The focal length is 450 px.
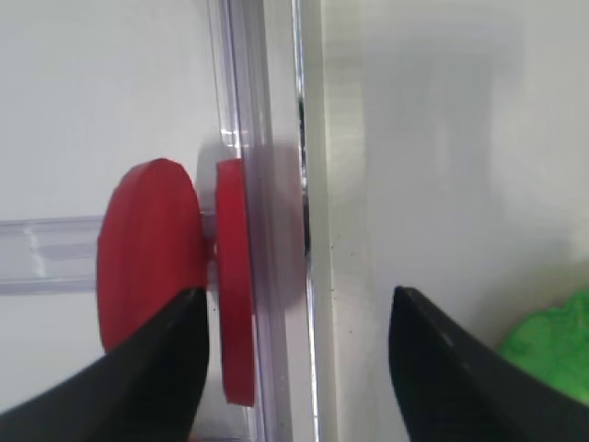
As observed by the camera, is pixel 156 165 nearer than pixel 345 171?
Yes

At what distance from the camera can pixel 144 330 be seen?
9.2cm

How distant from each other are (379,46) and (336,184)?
5.9 cm

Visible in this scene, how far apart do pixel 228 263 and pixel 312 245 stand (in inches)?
3.33

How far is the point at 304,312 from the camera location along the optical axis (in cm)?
20.7

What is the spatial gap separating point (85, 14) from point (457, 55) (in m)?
0.154

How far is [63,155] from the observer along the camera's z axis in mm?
200

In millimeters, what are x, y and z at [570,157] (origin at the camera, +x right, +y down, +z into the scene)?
(112, -18, 186)

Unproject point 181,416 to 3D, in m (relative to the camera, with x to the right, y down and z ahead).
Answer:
(-0.024, 0.046, 0.098)

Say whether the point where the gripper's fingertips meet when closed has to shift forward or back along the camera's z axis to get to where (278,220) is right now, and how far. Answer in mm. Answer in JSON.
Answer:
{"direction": "forward", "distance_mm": 79}

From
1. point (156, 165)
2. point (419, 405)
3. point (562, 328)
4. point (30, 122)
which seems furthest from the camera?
point (30, 122)

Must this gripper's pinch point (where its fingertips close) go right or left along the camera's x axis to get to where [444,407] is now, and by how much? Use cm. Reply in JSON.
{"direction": "right", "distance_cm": 2.6}

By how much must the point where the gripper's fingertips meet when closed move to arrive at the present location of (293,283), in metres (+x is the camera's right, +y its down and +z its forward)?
(-0.002, 0.009, 0.084)

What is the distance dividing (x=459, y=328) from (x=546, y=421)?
32 millimetres

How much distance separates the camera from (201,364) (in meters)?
0.112

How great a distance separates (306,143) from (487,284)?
0.101 meters

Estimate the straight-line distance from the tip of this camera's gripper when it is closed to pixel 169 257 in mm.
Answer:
55

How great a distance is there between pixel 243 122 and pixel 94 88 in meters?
0.065

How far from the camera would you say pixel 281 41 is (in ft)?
0.607

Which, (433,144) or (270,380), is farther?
(270,380)

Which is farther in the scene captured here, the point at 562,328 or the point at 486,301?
the point at 486,301

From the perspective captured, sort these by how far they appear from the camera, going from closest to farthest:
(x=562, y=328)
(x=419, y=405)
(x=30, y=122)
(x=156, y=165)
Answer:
(x=419, y=405)
(x=156, y=165)
(x=562, y=328)
(x=30, y=122)

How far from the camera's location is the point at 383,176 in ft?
0.636

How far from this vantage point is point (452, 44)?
0.595 ft

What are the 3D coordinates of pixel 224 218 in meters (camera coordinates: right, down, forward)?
(-0.020, 0.005, 0.126)

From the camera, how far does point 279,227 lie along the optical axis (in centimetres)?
20.1

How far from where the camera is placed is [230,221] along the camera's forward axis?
0.125 m
